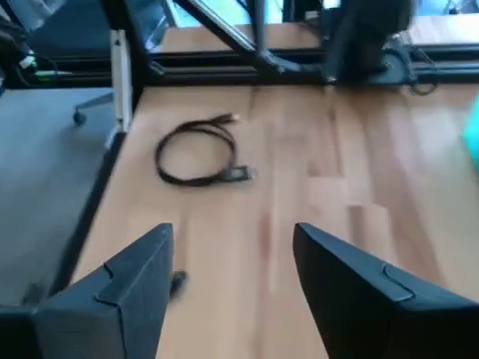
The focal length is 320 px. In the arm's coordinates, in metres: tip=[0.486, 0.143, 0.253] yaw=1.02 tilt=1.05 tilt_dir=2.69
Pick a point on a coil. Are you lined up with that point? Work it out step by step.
Coil: pixel (200, 160)
Spot straight below the gripper: below the picture
Error right in the picture: about -0.064 m
Error up in the picture: about 0.259 m
Picture right, in the arm's axes = (cos(yaw), sin(yaw)) = (cos(1.02), sin(1.02)) = (0.523, 0.852)
Picture up, in the arm's axes = (-sin(yaw), cos(yaw)) = (-0.852, 0.523)
Move = error right * picture right + error up * picture up = -0.064 * (0.523, 0.852) + 0.259 * (-0.852, 0.523) = (-0.254, 0.081) m
New position = tip + move = (0.486, 0.143) + (-0.254, 0.081) = (0.232, 0.224) m
Distance to move = sqrt((-0.254)^2 + 0.081^2) = 0.267 m
Lined up (within 0.02 m)? 0.267 >= 0.02, so no
